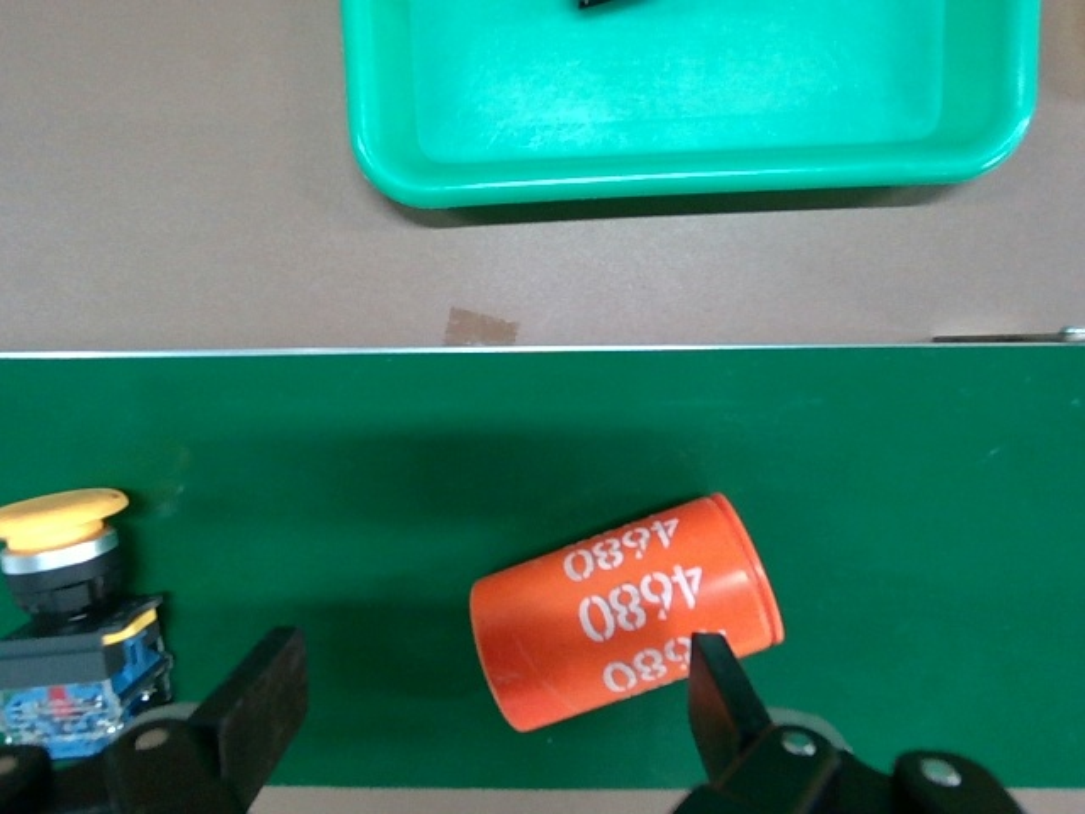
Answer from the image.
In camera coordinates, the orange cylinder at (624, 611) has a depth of 18.0 centimetres.
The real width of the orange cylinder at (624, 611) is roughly 4.5 centimetres.
